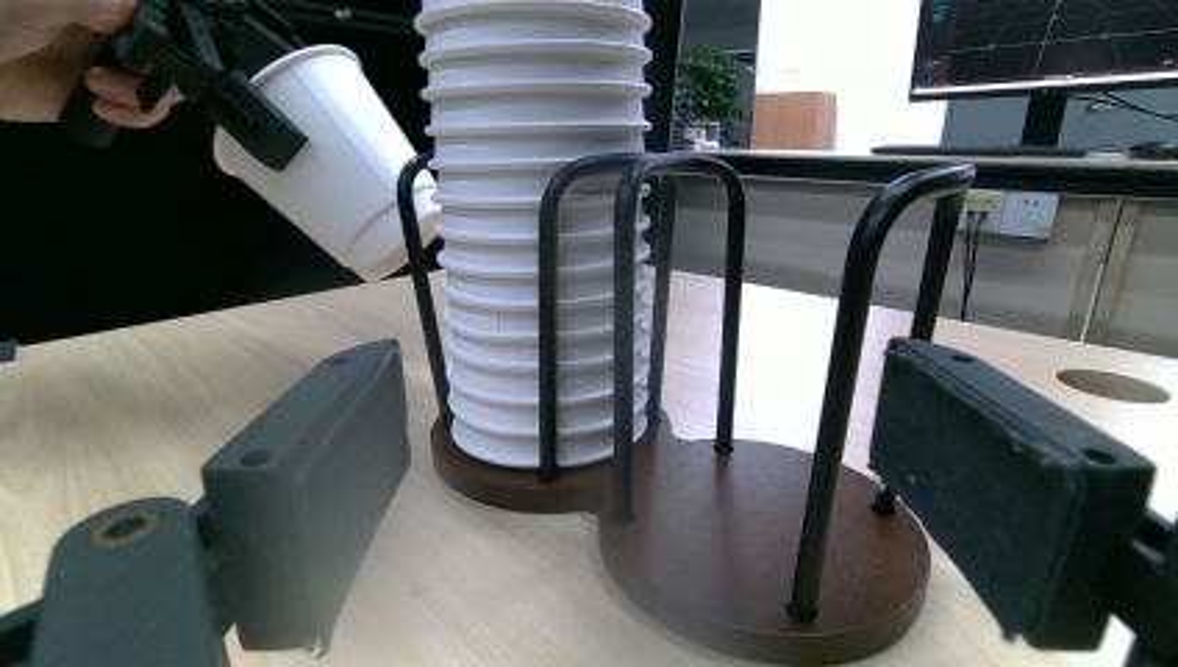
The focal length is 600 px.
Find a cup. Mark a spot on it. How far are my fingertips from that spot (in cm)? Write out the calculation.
Where the fingertips would meet: at (635, 379), depth ~ 11.2 cm
Cup: at (332, 190), depth ~ 28.5 cm
Forward = object depth - fingertip depth = 28.5 - 11.2 = 17.3 cm
Right of the fingertips ~ -13.0 cm
Down from the fingertips ~ -7.7 cm
Straight-line distance = sqrt(forward**2 + right**2 + down**2) = sqrt(17.3**2 + (-13.0)**2 + (-7.7)**2) = 23.0 cm
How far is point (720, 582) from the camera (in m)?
0.176
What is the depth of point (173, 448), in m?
0.275
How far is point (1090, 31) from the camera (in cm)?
131.1
